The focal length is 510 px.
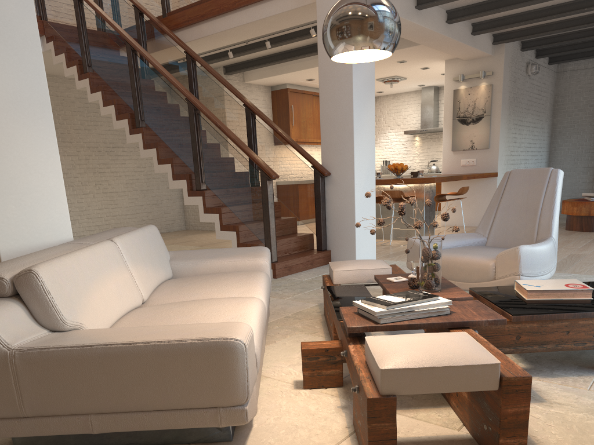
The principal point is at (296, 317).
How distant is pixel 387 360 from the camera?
67.8 inches

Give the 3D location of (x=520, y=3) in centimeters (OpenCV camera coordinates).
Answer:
(273, -384, 619)

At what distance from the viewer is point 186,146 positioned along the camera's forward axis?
5752 millimetres

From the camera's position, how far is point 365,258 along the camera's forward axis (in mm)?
5958

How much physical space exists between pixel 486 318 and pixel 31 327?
1853 mm

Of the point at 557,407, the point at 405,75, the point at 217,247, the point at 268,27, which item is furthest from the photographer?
the point at 405,75

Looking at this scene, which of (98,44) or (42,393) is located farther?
(98,44)

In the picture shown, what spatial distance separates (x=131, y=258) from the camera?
2.85m

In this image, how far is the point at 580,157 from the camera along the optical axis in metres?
10.6

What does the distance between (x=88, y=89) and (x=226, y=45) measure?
2.03m

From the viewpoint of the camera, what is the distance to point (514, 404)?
5.58ft

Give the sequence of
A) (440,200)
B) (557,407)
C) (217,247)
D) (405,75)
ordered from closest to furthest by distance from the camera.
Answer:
(557,407)
(440,200)
(217,247)
(405,75)

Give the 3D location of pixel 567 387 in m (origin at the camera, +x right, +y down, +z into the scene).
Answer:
(1.29, 0.34, 2.41)

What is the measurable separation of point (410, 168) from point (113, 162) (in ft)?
22.7

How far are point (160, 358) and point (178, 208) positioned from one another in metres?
9.73

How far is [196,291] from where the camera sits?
9.60 feet

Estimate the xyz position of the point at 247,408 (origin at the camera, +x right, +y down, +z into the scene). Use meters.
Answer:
(-0.17, 0.32, 1.78)

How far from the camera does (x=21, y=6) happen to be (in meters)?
2.80

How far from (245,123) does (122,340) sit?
520 cm

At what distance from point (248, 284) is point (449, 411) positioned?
1358 millimetres

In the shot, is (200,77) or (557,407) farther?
(200,77)

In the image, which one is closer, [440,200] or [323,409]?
[323,409]

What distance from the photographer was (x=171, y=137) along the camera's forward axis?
19.3 ft
